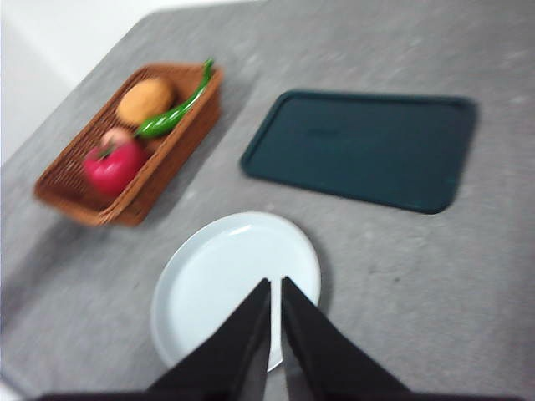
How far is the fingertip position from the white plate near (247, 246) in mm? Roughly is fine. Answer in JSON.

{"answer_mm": 308}

